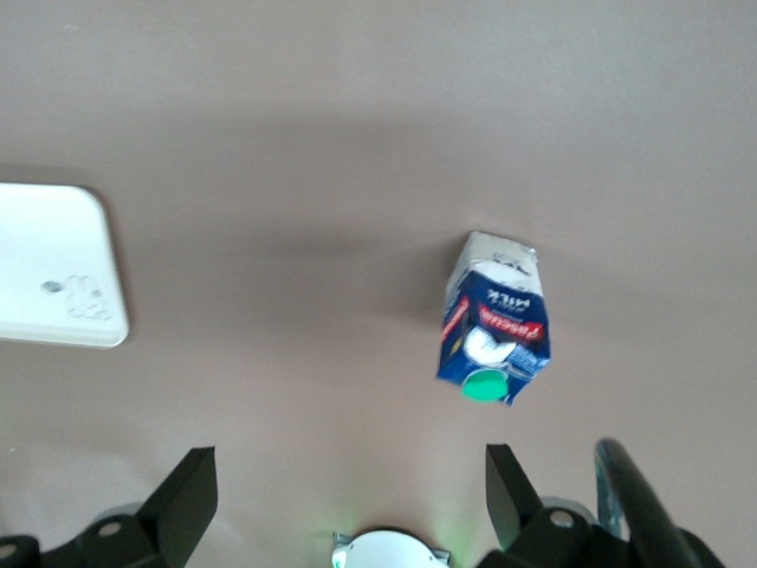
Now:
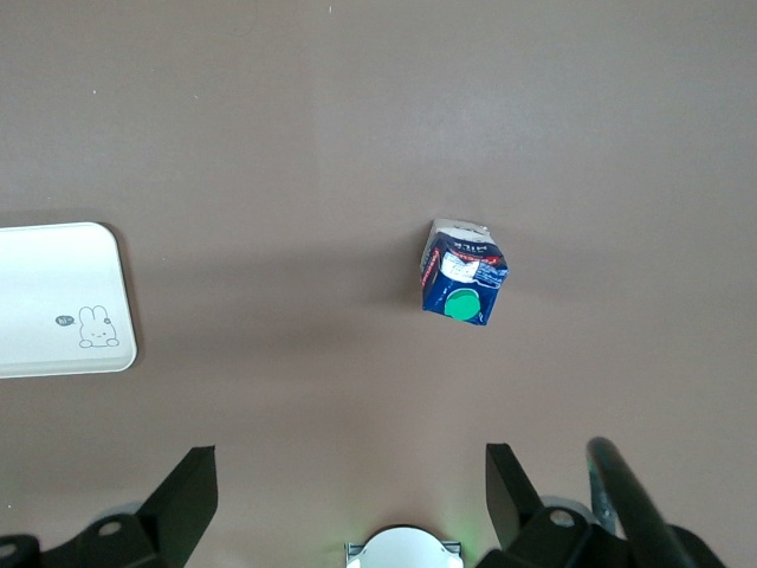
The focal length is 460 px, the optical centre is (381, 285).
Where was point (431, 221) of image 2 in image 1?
[467, 233]
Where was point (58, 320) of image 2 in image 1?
[45, 285]
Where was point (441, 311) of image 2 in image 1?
[459, 385]
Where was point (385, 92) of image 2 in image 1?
[431, 65]
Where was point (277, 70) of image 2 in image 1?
[296, 20]
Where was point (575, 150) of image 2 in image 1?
[666, 168]
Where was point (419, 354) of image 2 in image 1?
[432, 373]
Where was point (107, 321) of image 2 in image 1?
[96, 293]
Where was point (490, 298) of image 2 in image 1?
[522, 384]
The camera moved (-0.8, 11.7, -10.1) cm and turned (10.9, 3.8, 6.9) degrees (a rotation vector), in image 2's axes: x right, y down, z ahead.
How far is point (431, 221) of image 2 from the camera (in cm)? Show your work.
Same point in image 1: (467, 233)
Lens distortion: small
Without the rotation = (467, 233) rotated by (-10.9, -3.8, -6.9) degrees = (434, 313)
Parallax in y = 313 - 221 = 92 px
Pixels from centre = 313 - 285 = 28 px
Depth = (focal length * move down - pixels from centre * move ahead) / parallax = (460 * 11.7 - 28 * (-10.1)) / 92 = (5382 - (-282.8)) / 92 = 5664.8 / 92 = 61.6 cm
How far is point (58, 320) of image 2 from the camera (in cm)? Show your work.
Same point in image 1: (45, 285)
Lens distortion: small
Without the rotation = (45, 285) rotated by (-10.9, -3.8, -6.9) degrees = (-6, 422)
Parallax in y = 422 - 320 = 102 px
Pixels from centre = 422 - 285 = 137 px
Depth = (focal length * move down - pixels from centre * move ahead) / parallax = (460 * 11.7 - 137 * (-10.1)) / 102 = (5382 - (-1383.7)) / 102 = 6765.7 / 102 = 66.3 cm
